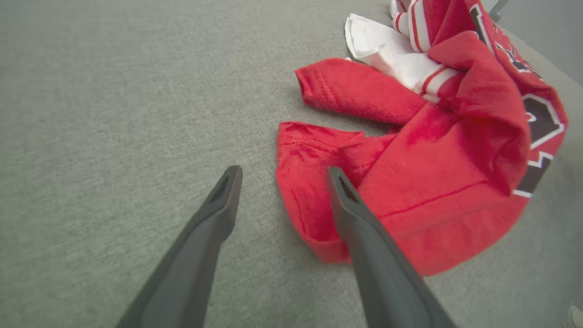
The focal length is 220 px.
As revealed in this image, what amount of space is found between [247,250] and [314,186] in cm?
4.8

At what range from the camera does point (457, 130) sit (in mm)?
125

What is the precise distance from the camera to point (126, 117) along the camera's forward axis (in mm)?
128

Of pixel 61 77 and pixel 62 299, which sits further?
pixel 61 77

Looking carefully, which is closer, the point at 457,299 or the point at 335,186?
the point at 335,186

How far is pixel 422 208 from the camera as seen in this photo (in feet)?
0.34

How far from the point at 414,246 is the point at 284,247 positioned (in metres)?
0.07

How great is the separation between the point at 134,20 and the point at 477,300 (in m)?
0.32

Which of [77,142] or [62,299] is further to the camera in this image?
[77,142]

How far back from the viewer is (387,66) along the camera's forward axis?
0.16 metres

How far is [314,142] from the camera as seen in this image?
5.37 inches

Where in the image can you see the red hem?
(300,201)

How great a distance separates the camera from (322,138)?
139 millimetres

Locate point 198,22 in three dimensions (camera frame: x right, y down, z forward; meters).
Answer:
(-0.082, -0.123, 0.194)

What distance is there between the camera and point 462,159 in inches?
4.62

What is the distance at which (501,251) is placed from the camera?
0.14m

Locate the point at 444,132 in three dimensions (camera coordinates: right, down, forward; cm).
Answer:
(9.2, -1.6, 13.0)

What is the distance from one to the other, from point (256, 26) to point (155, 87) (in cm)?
11.4
